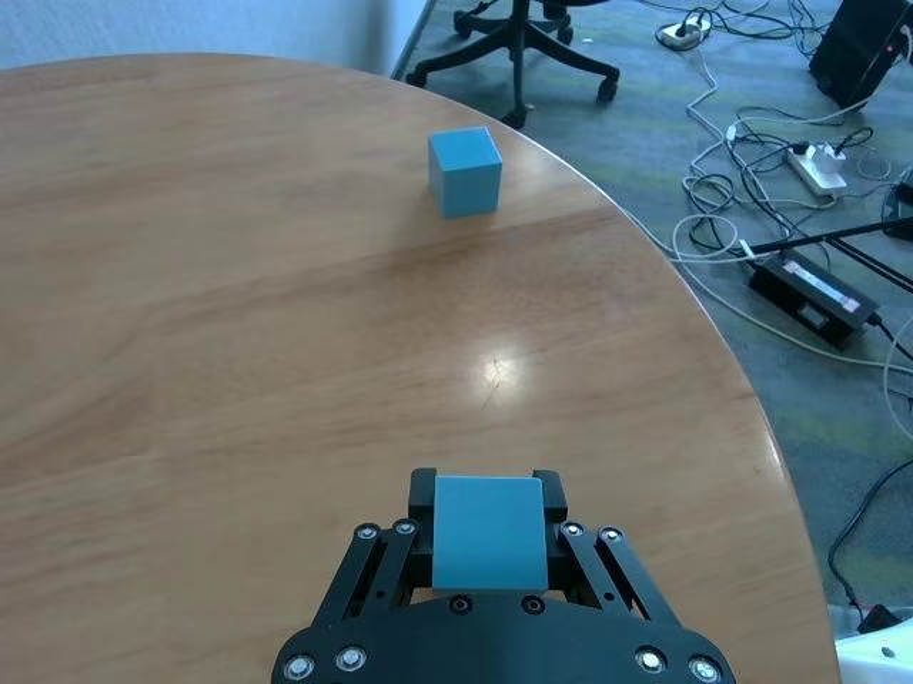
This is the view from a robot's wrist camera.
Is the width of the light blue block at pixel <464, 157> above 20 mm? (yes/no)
Yes
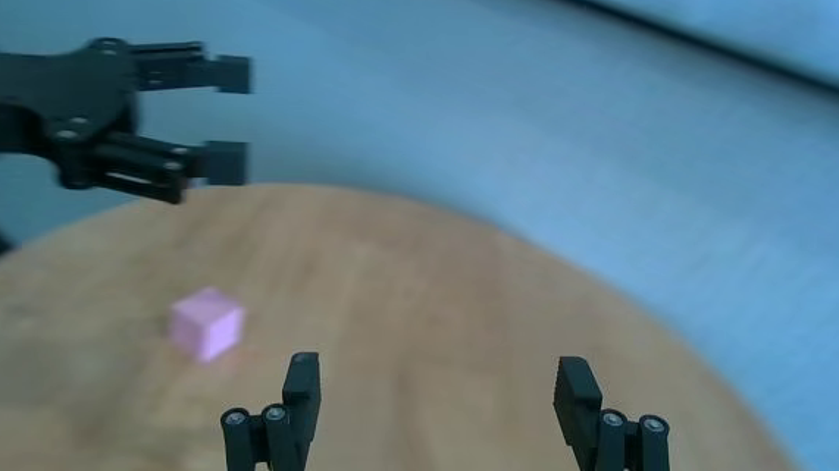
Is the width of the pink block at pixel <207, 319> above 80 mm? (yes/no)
No
